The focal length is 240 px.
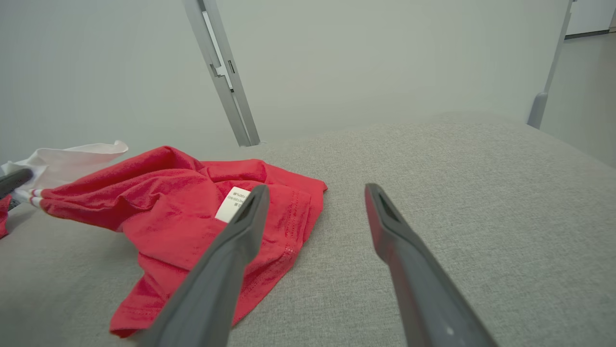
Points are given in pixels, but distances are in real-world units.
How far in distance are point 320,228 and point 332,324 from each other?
0.091 m

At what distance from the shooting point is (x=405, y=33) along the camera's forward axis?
0.646 metres

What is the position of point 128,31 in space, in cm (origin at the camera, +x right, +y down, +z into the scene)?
(-49.1, -38.7, 62.7)

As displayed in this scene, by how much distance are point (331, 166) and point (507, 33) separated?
729 mm

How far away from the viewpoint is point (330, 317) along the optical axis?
0.179 meters

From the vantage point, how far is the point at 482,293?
0.171 metres

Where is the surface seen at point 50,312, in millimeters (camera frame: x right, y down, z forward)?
(-261, 141, 224)

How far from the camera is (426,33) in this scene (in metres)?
0.648

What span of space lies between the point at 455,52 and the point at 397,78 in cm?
17.4

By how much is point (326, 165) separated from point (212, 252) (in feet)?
0.931

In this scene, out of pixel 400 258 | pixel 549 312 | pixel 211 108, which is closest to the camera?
pixel 400 258

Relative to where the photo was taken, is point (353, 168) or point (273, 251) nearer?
point (273, 251)

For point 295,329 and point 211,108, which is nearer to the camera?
point 295,329

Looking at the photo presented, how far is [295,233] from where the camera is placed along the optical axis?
0.221 metres

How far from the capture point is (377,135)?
0.412m

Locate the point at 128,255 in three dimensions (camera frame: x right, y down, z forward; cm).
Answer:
(-20.4, 9.4, 26.5)

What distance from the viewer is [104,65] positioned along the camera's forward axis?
26.27 inches

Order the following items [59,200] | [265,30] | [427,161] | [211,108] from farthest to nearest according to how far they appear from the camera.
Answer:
[211,108], [265,30], [427,161], [59,200]

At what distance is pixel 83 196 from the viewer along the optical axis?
0.211 m

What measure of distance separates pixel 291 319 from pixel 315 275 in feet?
0.128

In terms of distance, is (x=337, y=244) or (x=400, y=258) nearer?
(x=400, y=258)

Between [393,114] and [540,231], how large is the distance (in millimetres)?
617

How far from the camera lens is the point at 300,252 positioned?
228 millimetres
